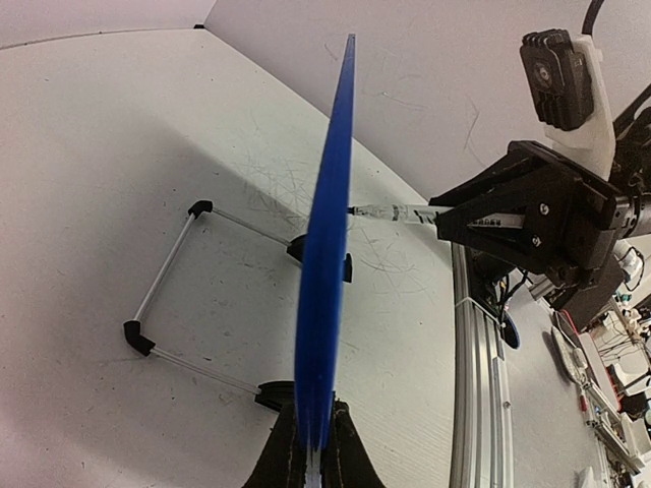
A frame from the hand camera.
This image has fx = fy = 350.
how far to the marker at column 397, row 214 from gripper tips in each direction
(in m)

Move 0.042 meters to the right, 0.020 meters up and 0.108 meters forward.

